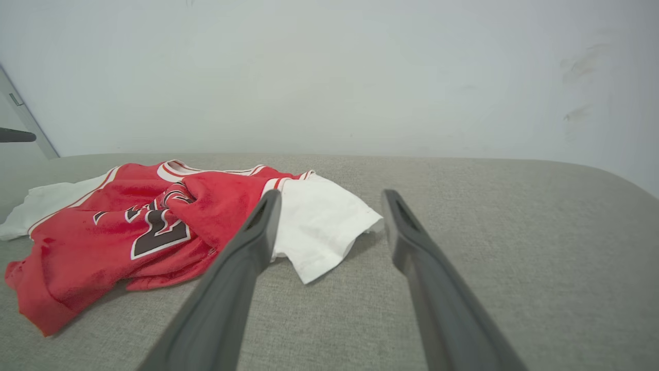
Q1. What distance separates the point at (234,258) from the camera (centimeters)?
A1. 7.4 cm.

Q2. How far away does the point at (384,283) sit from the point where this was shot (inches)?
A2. 7.5 in.

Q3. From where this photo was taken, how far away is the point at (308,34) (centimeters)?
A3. About 47.0 cm from the camera.

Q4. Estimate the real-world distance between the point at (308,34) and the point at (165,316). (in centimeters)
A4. About 48.6 cm, straight-line.

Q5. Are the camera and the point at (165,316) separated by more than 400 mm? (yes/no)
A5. no

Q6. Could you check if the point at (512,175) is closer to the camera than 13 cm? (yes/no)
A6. no

